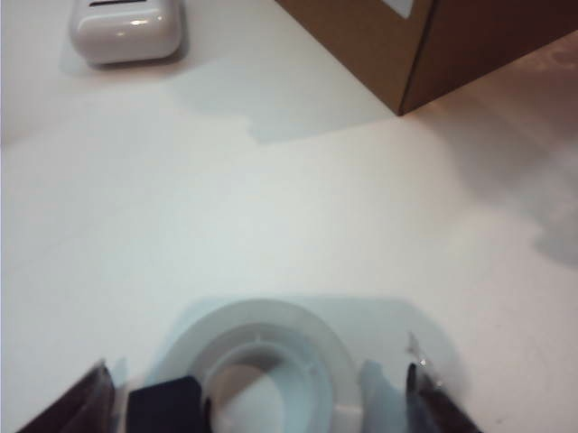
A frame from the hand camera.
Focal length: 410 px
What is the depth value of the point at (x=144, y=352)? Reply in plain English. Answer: The camera sees the point at (x=144, y=352) at a depth of 109 millimetres.
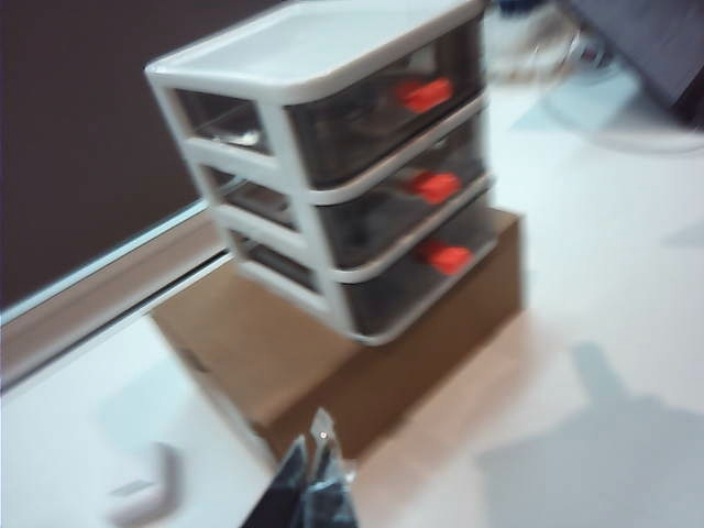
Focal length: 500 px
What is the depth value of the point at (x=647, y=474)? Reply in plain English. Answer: The camera sees the point at (x=647, y=474) at a depth of 282 millimetres.
